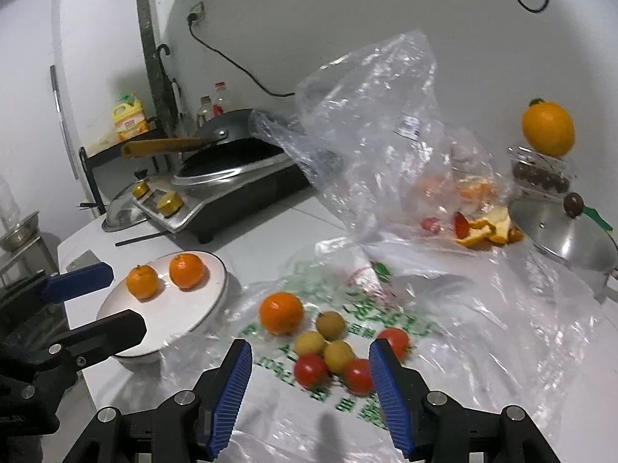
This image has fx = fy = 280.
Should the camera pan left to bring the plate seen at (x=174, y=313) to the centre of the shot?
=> Yes
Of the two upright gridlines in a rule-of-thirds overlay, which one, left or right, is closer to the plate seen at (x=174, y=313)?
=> Left
